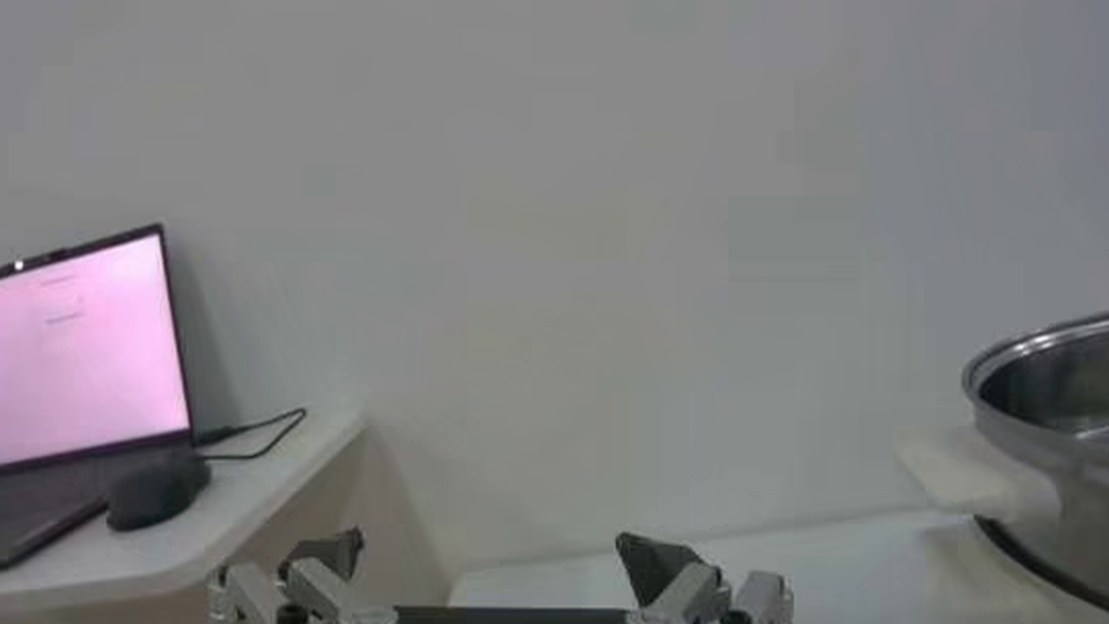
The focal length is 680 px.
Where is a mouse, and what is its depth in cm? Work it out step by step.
Location: (156, 489)
Edge pixels: (108, 516), (208, 464)
Size in pixels = √((208 - 108)² + (516 - 464)²) = 113 px
Real size ≈ 8.8 cm
Depth = focal length × real size / size in pixels = 680 × 8.8 / 113 = 53.0 cm
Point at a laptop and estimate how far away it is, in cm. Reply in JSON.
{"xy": [27, 402], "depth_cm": 77.8}
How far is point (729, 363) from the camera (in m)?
0.659
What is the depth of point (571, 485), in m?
0.718
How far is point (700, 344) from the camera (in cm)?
66.1
